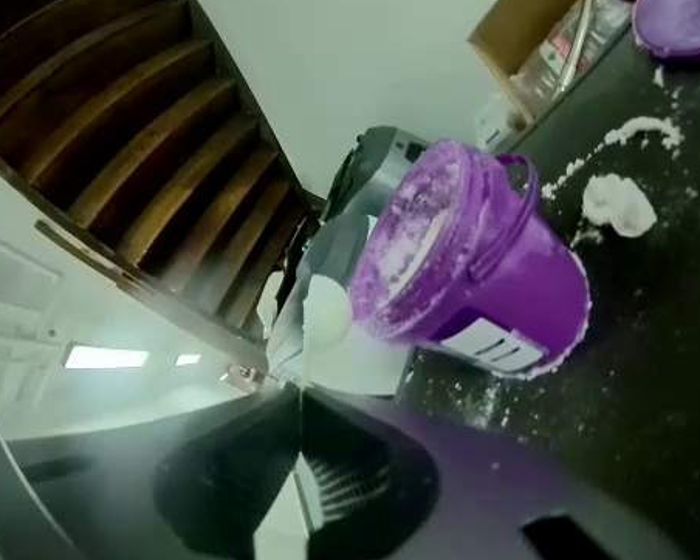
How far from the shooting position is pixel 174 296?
963mm

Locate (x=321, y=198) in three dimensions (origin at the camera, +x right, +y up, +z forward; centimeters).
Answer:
(-22.5, 68.1, 187.2)

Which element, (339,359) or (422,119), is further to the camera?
(422,119)

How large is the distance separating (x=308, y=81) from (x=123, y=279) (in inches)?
63.20

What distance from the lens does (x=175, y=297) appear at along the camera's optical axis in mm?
972

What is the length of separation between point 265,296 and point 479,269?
72.9 cm

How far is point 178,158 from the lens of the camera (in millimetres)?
908

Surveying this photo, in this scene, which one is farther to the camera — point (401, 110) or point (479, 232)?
point (401, 110)

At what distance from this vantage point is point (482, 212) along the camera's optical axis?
0.108 meters

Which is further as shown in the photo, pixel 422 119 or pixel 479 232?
pixel 422 119

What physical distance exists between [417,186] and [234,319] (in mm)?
1535

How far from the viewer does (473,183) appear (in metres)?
0.113

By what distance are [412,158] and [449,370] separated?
3.095 feet

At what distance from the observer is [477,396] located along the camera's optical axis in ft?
0.727

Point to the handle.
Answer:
(277,539)

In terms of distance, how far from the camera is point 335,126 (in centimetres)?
126.1

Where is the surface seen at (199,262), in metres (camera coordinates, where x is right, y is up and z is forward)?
(-0.799, 0.093, 1.071)

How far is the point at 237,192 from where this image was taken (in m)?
1.262
